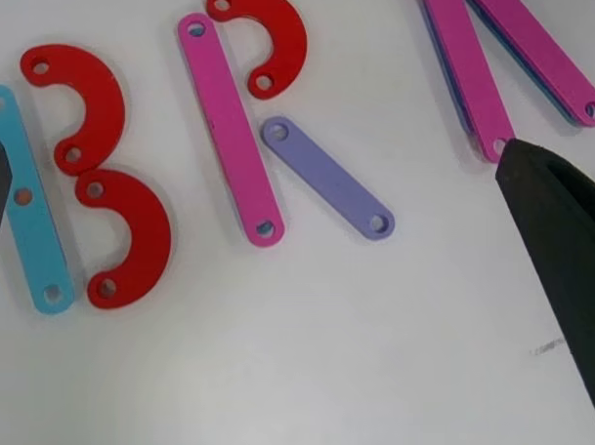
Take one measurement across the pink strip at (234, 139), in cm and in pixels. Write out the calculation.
Real size ≈ 13.2 cm
Opposite edges: (191, 14), (270, 245)
Apparent size = √((270 - 191)² + (245 - 14)²) = 244 px
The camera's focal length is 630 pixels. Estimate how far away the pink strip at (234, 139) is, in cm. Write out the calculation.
Distance from the camera = focal length · real size / apparent size = 630 · 13.2 / 244 = 34.1 cm
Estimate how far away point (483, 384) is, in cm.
32.4
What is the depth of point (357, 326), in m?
0.326
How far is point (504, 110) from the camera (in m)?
0.343
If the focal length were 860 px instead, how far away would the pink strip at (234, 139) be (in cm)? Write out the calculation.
Distance from the camera = focal length · real size / apparent size = 860 · 13.2 / 244 = 46.5 cm
